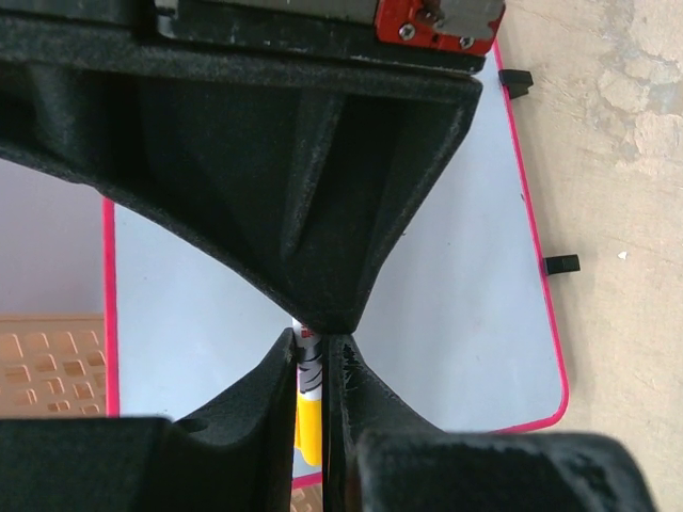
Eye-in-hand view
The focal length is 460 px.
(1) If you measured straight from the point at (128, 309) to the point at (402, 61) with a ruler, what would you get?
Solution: Around 8.3 inches.
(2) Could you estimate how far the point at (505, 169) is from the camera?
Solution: The camera is 14.0 inches from the point at (505, 169).
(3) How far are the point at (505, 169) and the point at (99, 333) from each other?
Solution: 14.5 inches
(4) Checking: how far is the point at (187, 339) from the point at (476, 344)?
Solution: roughly 7.3 inches
